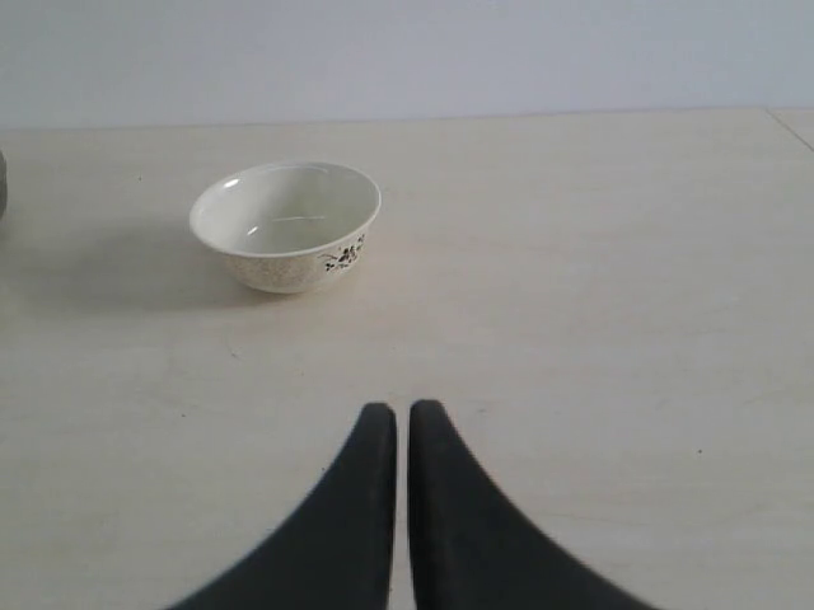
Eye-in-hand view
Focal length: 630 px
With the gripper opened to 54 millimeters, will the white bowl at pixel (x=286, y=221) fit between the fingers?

no

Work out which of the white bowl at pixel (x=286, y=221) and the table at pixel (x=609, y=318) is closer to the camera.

the table

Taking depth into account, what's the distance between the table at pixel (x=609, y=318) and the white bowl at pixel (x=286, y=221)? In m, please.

0.241 meters

